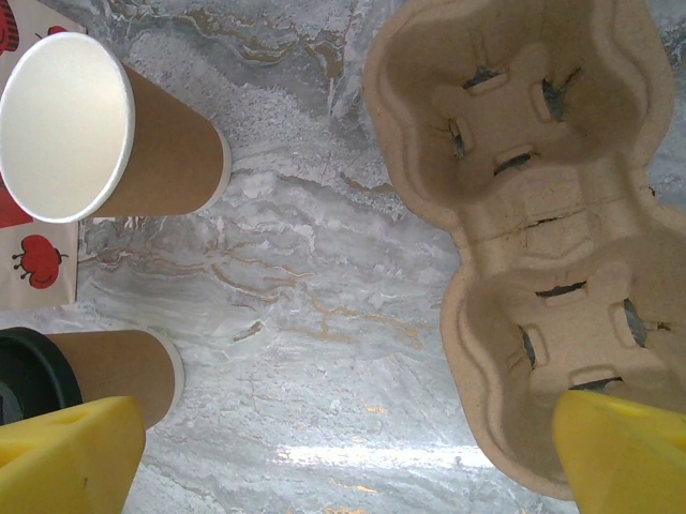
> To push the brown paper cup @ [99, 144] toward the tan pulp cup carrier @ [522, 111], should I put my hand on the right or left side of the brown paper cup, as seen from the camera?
left
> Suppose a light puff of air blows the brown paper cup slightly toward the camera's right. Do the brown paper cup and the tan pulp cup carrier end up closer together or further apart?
closer together
